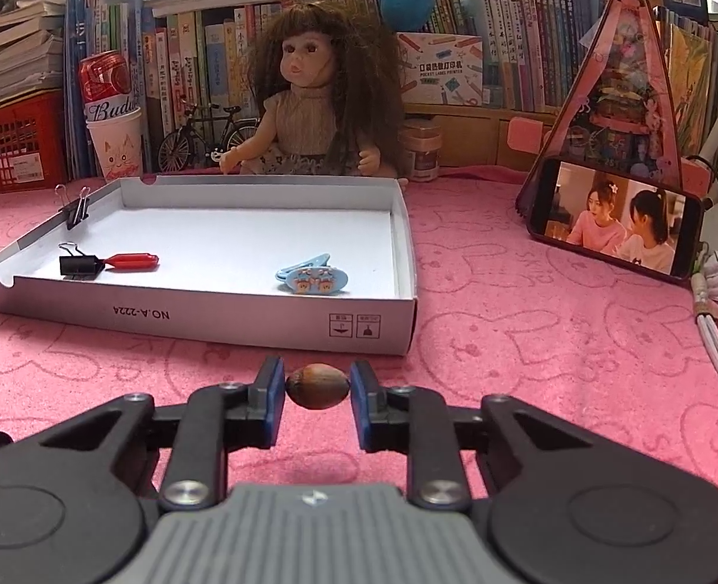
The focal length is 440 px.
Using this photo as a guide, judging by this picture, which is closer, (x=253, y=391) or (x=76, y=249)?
(x=253, y=391)

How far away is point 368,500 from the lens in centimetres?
5.7

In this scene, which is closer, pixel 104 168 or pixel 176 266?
pixel 176 266

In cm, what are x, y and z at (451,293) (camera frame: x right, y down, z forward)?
(6.4, 0.1, 29.7)

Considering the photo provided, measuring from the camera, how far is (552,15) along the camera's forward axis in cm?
49.5

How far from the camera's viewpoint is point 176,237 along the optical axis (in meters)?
0.359

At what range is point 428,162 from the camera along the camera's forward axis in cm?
51.4

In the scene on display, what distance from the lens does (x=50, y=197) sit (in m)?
0.488

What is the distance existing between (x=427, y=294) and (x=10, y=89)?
628 millimetres

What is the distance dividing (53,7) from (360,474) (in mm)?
696

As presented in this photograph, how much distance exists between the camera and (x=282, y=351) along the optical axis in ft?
0.773

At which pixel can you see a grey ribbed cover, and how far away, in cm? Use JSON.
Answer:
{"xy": [316, 564], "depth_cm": 4.5}

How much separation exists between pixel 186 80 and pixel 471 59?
1.295ft

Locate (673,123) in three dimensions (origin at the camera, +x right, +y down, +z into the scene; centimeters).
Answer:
(29.2, -14.4, 30.2)

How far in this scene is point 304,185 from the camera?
1.369ft

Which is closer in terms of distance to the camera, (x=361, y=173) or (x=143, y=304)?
(x=143, y=304)

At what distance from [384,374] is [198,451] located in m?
0.162

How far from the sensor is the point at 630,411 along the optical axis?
0.637ft
